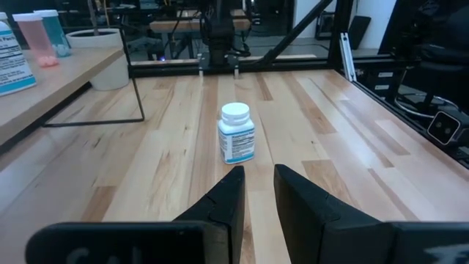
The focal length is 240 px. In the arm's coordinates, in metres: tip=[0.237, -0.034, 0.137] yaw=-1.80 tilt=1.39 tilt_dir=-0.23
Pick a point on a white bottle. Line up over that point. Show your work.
White bottle: at (235, 123)
Spot straight below the gripper: below the picture
Error right in the picture ≈ -0.012 m
Error up in the picture ≈ 0.208 m
Picture right, in the arm's axes = (cos(yaw), sin(yaw)) = (cos(-1.80), sin(-1.80)) = (-0.227, -0.974)
Picture up, in the arm's axes = (-sin(yaw), cos(yaw)) = (0.974, -0.227)
Move = error right × picture right + error up × picture up = -0.012 × (-0.227, -0.974) + 0.208 × (0.974, -0.227) = (0.205, -0.036) m
New position = tip + move = (0.237, -0.034) + (0.205, -0.036) = (0.442, -0.070) m
Length of the move = √(0.205² + (-0.036)²) = 0.208 m
Lined up to begin with (within 0.02 m)? 0.208 ≥ 0.02, so no
